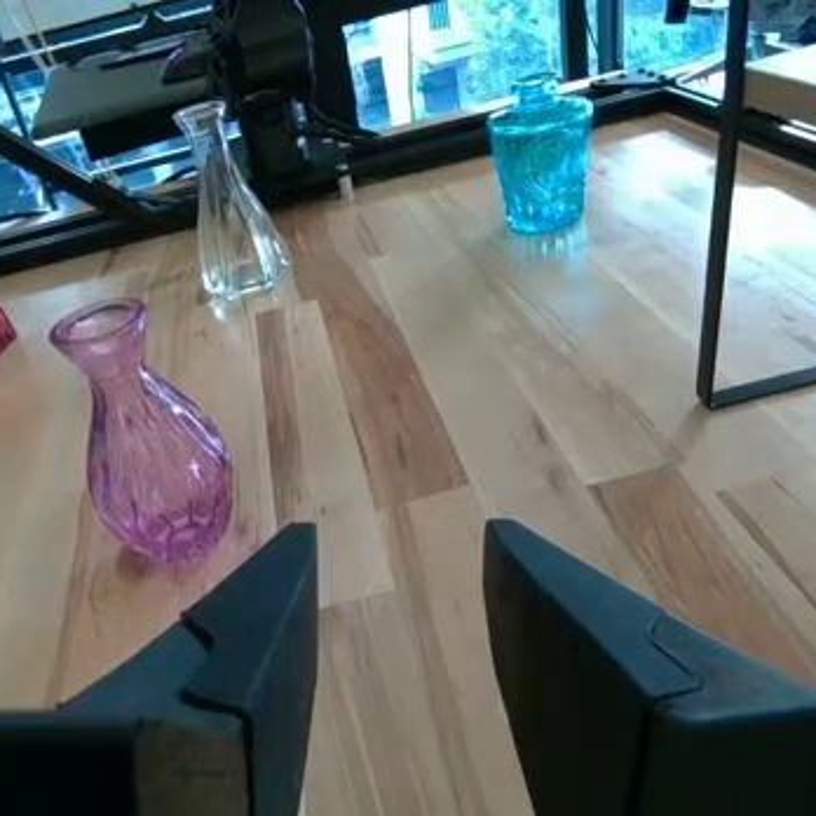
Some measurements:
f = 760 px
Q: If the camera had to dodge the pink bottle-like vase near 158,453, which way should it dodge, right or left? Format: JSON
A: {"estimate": "right"}
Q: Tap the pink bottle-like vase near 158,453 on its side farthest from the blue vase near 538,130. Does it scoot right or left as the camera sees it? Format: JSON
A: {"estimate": "right"}
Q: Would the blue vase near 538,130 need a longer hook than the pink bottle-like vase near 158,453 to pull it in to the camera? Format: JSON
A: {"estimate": "yes"}
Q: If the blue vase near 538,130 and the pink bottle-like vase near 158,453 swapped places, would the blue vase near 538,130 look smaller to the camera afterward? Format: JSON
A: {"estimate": "no"}
